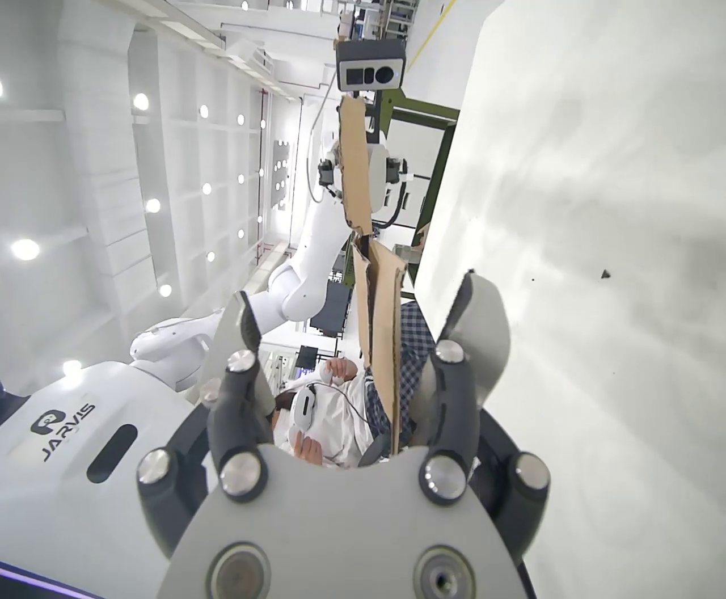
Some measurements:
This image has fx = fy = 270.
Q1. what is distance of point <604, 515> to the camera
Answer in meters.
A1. About 0.174 m.

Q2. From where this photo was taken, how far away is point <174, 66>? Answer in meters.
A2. About 3.601 m.

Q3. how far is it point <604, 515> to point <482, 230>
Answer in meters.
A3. About 0.349 m.

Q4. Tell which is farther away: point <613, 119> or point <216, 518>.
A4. Point <613, 119>.

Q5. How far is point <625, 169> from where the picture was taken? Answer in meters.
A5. About 0.196 m.

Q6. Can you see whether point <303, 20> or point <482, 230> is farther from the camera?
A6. Point <303, 20>.

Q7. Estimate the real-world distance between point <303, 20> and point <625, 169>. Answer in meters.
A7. About 5.076 m.

